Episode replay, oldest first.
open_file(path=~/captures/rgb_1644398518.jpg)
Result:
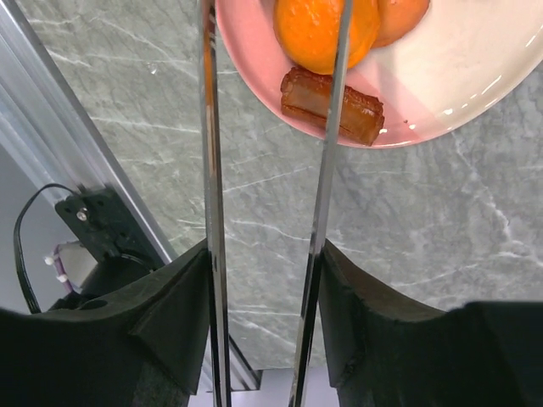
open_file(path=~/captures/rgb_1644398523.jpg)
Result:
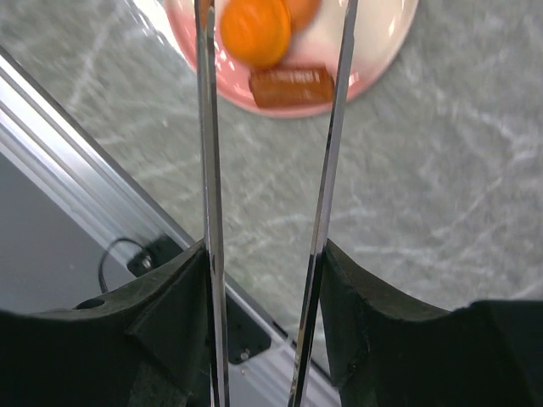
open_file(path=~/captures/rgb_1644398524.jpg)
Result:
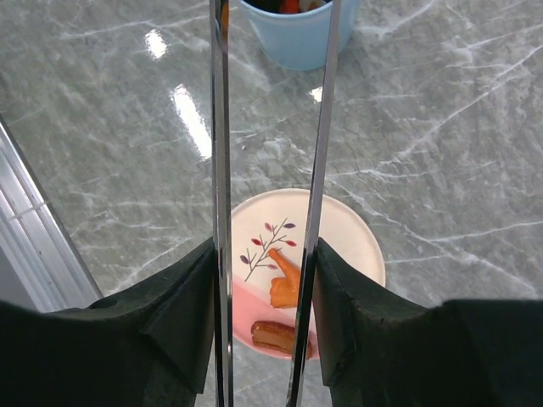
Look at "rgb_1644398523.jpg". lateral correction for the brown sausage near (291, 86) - Right
